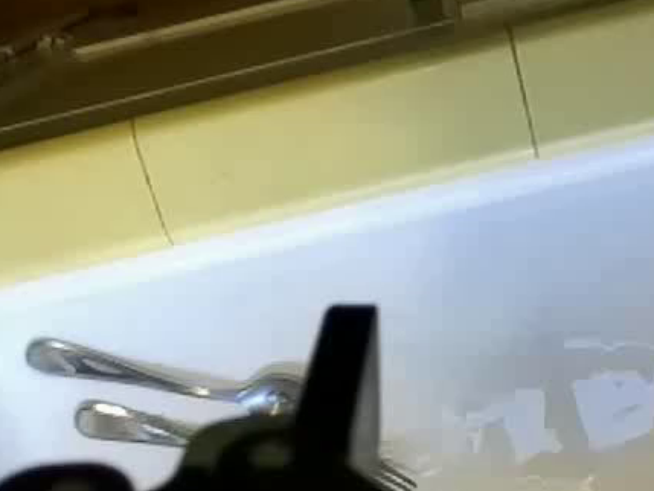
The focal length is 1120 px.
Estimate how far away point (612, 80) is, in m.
0.449
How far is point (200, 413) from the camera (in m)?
0.684
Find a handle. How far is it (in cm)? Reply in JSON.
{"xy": [58, 356], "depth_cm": 66.9}
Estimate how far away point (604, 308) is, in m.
0.674
